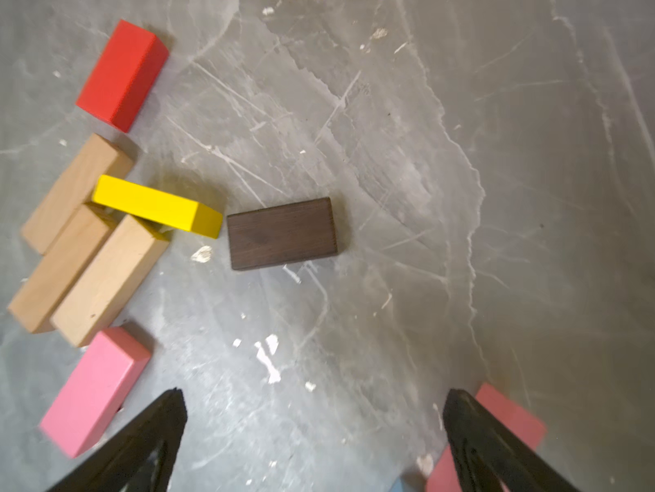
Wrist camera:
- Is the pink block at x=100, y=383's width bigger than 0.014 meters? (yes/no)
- Yes
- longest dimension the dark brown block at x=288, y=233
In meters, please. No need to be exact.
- About 0.06 meters
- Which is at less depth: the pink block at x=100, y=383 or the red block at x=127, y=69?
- The pink block
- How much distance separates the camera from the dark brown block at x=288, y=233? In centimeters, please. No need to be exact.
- About 15 centimeters
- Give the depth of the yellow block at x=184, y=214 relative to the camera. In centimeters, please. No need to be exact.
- About 15 centimeters
